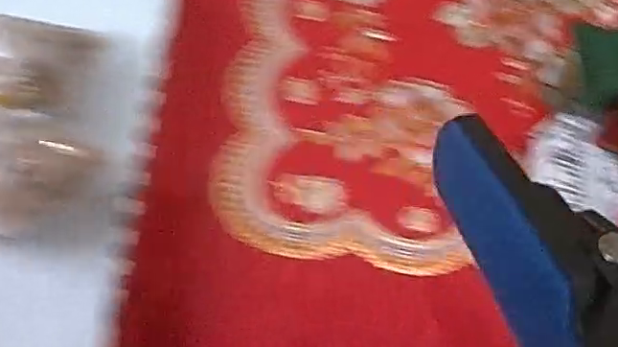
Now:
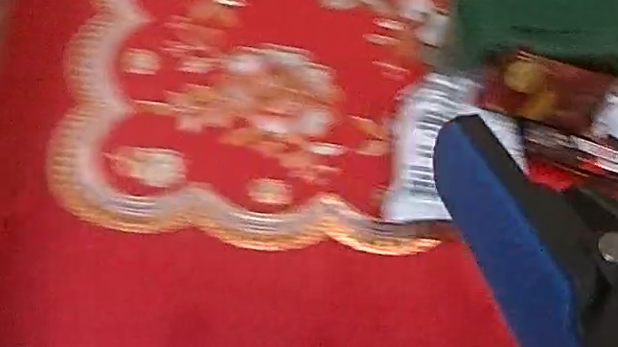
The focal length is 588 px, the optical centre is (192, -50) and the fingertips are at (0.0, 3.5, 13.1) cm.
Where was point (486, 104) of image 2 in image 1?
[604, 143]
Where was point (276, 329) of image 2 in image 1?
out of view
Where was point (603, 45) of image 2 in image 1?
out of view
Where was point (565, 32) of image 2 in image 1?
out of view
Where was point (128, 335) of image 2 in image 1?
out of view
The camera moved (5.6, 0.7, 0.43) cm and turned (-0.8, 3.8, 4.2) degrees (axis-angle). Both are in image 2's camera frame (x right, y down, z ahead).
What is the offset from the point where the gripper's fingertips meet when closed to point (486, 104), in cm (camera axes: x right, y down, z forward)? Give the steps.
In image 1: (604, 143)
Lens distortion: too large to triangulate
Depth ≈ 21.8 cm
Right of the camera ≈ 12.3 cm
Down from the camera ≈ 6.4 cm
From the fingertips = (right, down, depth) − fingertips = (12.3, 6.4, 21.8) − (0.0, 3.5, 13.1) = (12.3, 2.9, 8.7) cm
Between the fingers? no
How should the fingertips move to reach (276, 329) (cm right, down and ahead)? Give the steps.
In image 1: out of view, so can't triangulate
Depth ≈ 17.7 cm
Right of the camera ≈ 3.0 cm
Down from the camera ≈ 13.5 cm
From the fingertips = (right, down, depth) − fingertips = (3.0, 13.5, 17.7) − (0.0, 3.5, 13.1) = (3.0, 10.0, 4.6) cm
Between the fingers? no
